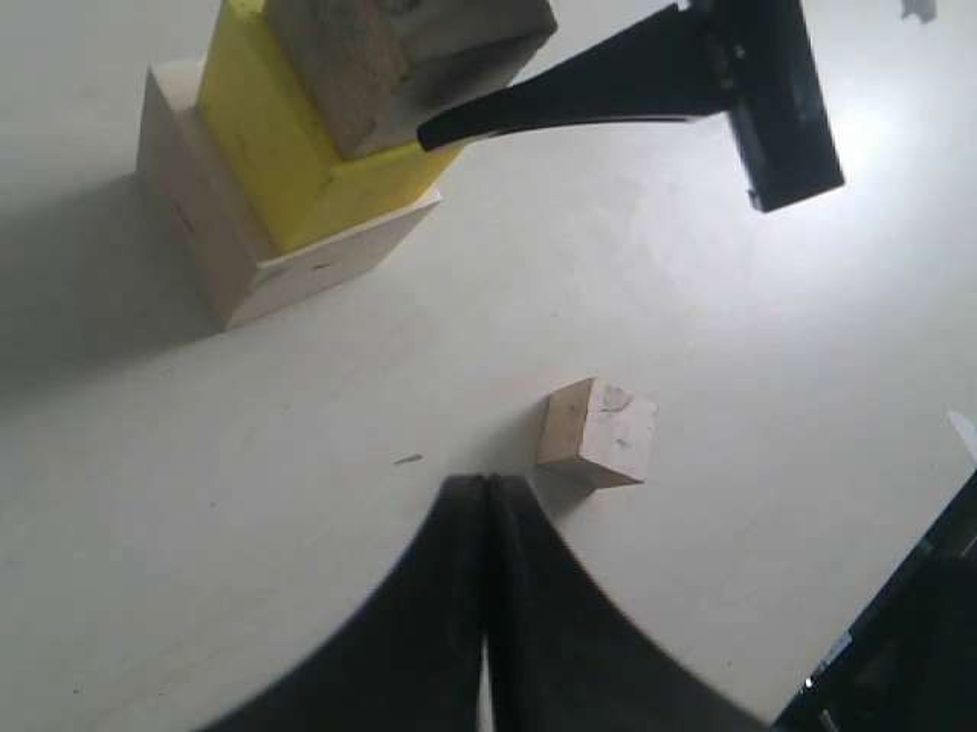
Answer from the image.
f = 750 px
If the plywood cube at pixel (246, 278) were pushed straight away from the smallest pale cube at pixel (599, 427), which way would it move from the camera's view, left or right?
Left.
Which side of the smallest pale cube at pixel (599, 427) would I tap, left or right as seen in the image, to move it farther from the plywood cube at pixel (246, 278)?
Left.
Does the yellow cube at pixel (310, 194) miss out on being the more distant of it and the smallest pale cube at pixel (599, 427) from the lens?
Yes.
